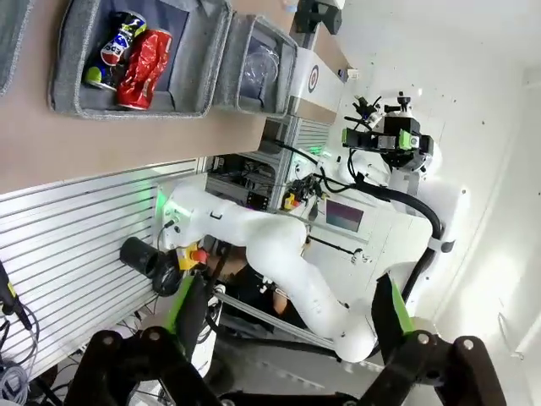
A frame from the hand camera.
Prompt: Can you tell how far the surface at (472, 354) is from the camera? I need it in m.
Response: Close to 0.08 metres.

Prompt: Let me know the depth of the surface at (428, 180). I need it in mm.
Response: The depth is 575 millimetres.

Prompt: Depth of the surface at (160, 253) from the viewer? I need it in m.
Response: I'd estimate 0.78 metres.

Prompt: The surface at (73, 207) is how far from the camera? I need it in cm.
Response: Approximately 55 centimetres.

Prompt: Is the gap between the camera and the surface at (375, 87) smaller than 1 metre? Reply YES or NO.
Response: NO

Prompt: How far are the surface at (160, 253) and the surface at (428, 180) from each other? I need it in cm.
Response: Close to 68 centimetres.

